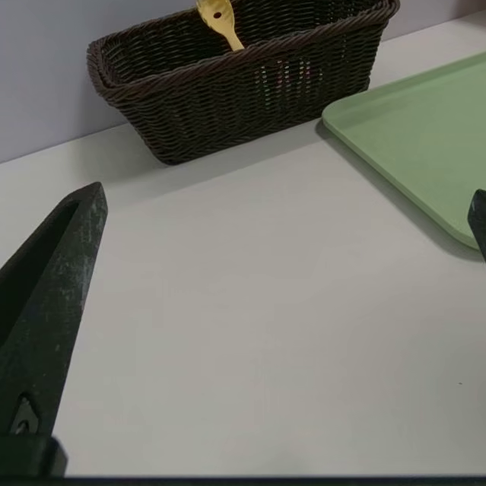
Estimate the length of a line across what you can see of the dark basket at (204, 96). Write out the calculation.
Real size ≈ 25.5 cm
Edges: (117, 107), (388, 19)
Size in the image = √((388 - 117)² + (107 - 19)²) = 285 px
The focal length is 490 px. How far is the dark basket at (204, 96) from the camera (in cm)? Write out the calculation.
Distance = focal length · real size / size in the image = 490 · 25.5 / 285 = 43.8 cm
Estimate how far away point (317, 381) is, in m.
0.258
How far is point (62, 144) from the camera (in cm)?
61.4
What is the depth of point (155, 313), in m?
0.327
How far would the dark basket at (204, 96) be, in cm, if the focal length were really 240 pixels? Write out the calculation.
Distance = focal length · real size / size in the image = 240 · 25.5 / 285 = 21.5 cm
